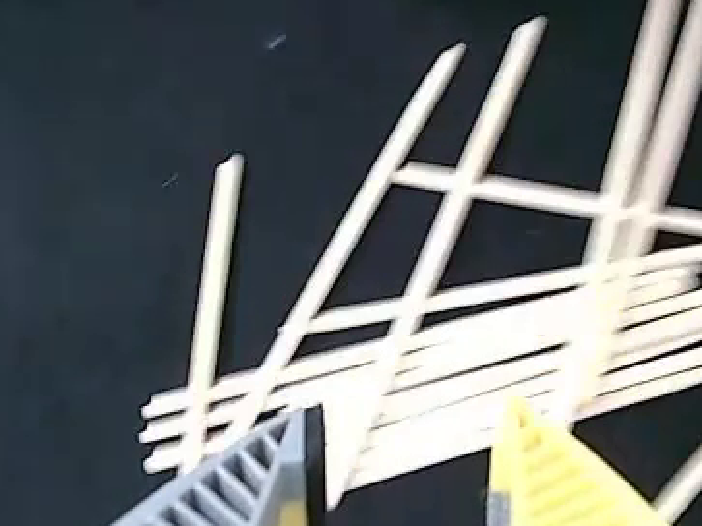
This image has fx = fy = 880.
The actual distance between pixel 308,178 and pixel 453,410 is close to 3.9in.
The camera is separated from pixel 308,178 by 12.6in.
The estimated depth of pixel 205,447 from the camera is 11.2in.
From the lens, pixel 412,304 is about 11.8in away.
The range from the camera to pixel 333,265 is 12.1in.
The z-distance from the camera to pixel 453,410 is 11.2in.
